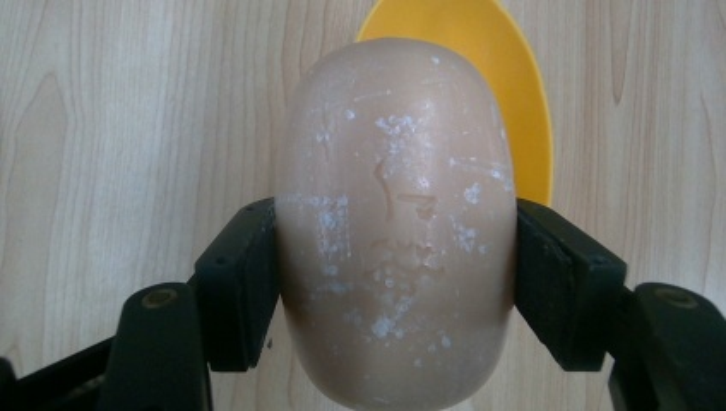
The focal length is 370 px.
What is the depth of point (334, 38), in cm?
18.5
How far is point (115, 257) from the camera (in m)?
0.17
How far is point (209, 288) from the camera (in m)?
0.07
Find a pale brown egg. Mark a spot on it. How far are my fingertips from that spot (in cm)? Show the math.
Where the fingertips would meet: at (391, 226), depth ≈ 11.2 cm
Pale brown egg: at (396, 209), depth ≈ 7.2 cm
Ahead = object depth - fingertip depth = 7.2 - 11.2 = -4.0 cm
Right of the fingertips ≈ -0.2 cm
Down from the fingertips ≈ -0.6 cm
Total distance = √(ahead² + right² + down²) = √((-4.0)² + (-0.2)² + (-0.6)²) = 4.0 cm
